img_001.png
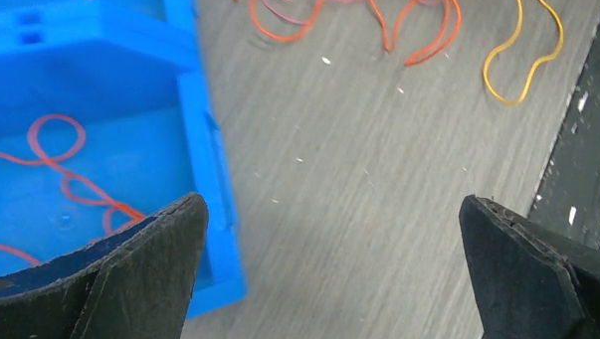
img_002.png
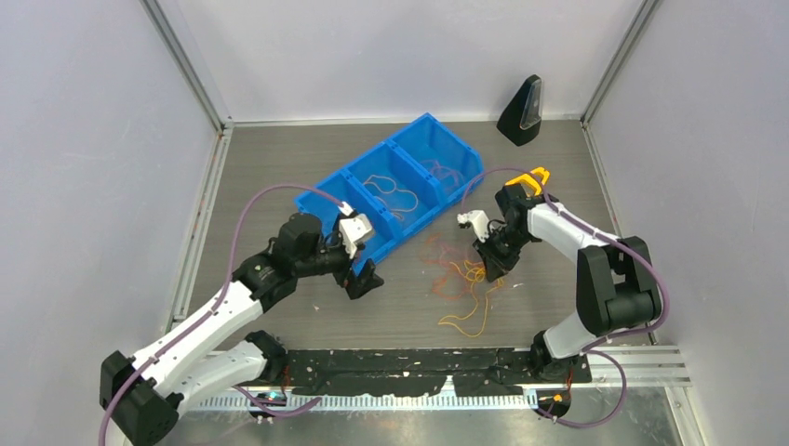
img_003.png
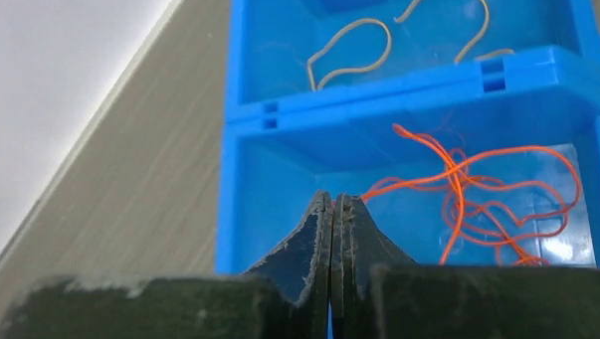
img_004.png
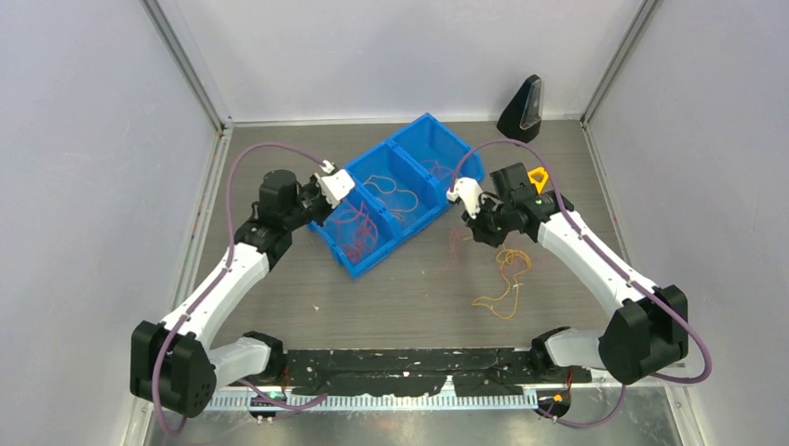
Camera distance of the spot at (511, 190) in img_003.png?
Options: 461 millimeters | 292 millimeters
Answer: 292 millimeters
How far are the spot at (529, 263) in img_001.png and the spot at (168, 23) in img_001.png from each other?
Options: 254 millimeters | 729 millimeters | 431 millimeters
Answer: 254 millimeters
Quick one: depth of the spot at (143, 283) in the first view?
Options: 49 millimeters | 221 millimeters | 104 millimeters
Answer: 104 millimeters
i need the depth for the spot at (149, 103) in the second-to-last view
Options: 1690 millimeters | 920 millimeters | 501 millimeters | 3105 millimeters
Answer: 501 millimeters
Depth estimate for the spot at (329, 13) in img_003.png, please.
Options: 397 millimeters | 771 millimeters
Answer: 397 millimeters
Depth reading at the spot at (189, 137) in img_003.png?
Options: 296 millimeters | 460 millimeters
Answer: 460 millimeters
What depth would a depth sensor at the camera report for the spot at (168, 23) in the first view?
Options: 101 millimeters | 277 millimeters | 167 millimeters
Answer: 277 millimeters
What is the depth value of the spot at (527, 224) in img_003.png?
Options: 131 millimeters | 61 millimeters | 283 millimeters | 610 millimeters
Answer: 283 millimeters
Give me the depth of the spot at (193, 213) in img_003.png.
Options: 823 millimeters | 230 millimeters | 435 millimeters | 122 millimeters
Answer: 435 millimeters
